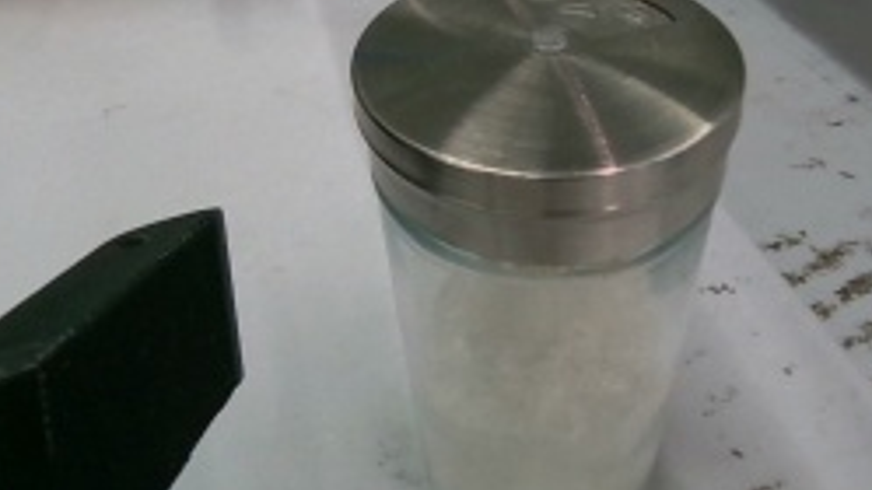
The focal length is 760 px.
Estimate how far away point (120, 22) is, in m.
0.298
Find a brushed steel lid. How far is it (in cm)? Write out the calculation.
Location: (551, 75)
Edge pixels: (358, 115), (737, 115)
Size in the image = 737 - 358 = 379 px
True size: about 4.3 cm
Depth = focal length * true size / size in the image = 760 * 4.3 / 379 = 8.6 cm
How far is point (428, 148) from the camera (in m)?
0.081
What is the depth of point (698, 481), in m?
0.158
